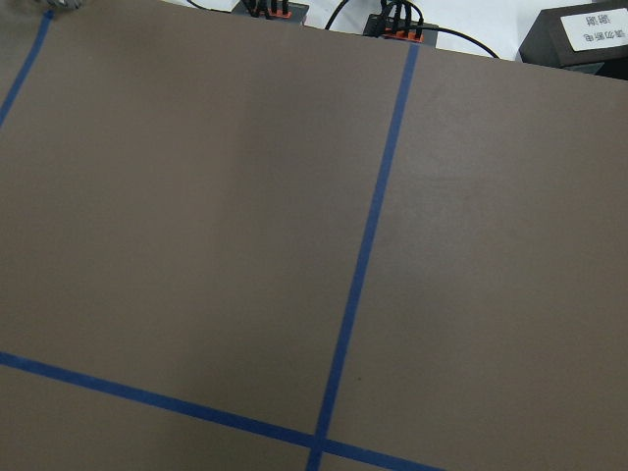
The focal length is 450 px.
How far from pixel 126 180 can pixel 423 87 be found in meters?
0.307

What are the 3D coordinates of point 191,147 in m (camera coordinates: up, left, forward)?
(0.085, 0.120, 0.445)

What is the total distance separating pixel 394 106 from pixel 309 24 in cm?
23.2

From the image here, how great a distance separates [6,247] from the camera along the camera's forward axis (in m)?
0.421

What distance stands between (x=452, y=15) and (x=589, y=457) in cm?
53.1

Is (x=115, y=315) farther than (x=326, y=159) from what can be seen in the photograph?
No

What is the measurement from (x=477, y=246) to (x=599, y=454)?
190 millimetres

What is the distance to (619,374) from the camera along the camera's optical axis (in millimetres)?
376

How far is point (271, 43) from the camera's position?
477 mm

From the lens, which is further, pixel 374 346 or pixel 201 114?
pixel 201 114

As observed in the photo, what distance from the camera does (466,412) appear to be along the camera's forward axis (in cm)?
37.1

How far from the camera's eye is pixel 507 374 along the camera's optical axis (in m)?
0.378

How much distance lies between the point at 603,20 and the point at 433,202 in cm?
32.8

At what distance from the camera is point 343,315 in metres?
0.395

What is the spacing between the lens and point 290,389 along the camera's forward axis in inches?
14.93

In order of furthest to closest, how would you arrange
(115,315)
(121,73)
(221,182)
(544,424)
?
(121,73) > (221,182) > (115,315) > (544,424)

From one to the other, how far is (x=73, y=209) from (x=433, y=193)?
1.118 ft

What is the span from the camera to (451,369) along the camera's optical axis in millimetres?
380

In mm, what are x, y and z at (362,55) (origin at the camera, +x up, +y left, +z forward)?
(185, -50, 469)

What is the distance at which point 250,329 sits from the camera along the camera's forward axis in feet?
1.293

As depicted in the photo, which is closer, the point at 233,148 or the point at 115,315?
the point at 115,315

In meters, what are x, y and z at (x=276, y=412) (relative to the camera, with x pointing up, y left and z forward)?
(-0.148, 0.031, 0.374)

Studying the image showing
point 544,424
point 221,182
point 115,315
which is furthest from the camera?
point 221,182
